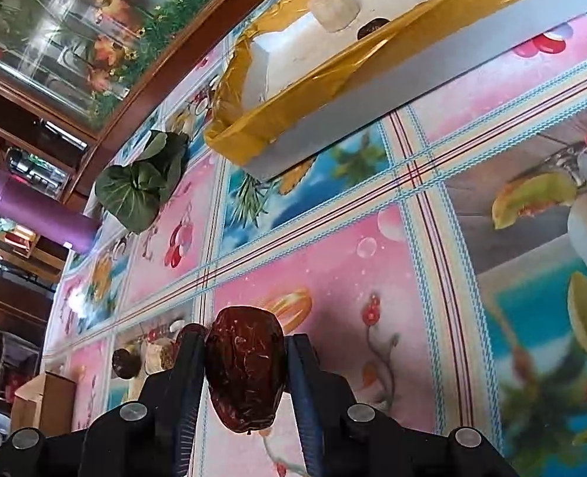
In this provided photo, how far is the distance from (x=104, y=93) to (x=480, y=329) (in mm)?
1545

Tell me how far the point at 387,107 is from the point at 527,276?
0.376ft

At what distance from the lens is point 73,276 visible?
1.713 ft

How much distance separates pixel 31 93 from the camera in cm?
115.8

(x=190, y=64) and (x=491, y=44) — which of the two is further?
(x=190, y=64)

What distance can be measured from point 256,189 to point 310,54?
135 millimetres

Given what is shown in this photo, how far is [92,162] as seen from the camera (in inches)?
54.92

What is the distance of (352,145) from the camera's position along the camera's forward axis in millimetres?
197

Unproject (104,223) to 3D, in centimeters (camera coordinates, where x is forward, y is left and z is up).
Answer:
(51.5, 29.7, 2.6)

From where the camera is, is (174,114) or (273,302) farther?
(174,114)

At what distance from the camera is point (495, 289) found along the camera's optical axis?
0.113 metres

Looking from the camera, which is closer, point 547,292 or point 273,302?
point 547,292

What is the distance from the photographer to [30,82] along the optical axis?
114.2cm

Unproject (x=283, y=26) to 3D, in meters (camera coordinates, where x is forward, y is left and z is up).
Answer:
(0.305, 0.003, 0.203)

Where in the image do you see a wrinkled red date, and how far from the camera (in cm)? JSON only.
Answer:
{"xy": [245, 367], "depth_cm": 10.9}

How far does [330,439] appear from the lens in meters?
0.070

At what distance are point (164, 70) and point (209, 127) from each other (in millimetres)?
1140

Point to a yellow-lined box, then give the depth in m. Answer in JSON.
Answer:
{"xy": [306, 96], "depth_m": 0.171}

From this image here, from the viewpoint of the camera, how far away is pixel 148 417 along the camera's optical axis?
7.1cm
